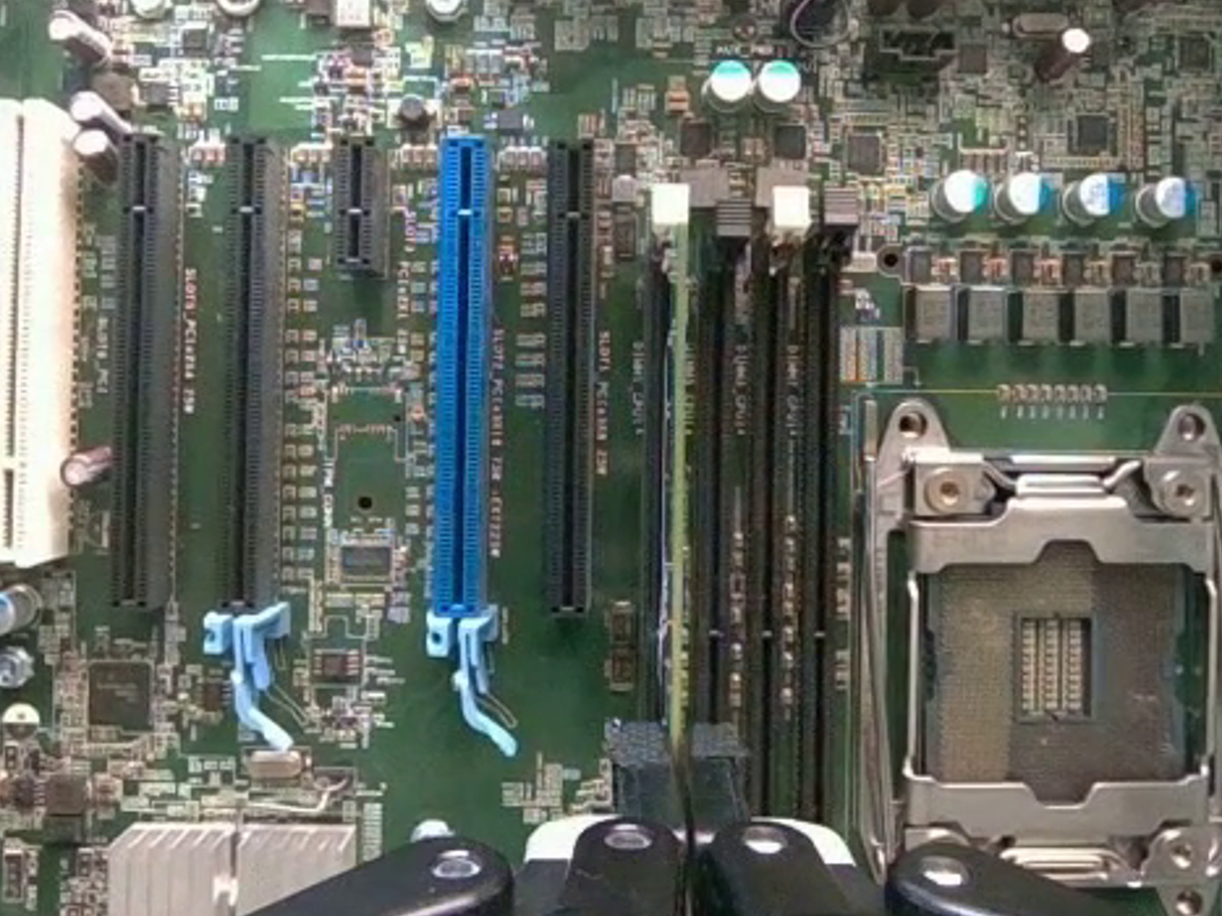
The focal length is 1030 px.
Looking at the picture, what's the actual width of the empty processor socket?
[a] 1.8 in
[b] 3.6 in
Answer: [a] 1.8 in
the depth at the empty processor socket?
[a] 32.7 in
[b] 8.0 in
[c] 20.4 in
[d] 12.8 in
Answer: [b] 8.0 in
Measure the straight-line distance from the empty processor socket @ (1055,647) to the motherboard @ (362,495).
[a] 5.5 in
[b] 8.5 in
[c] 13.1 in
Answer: [a] 5.5 in
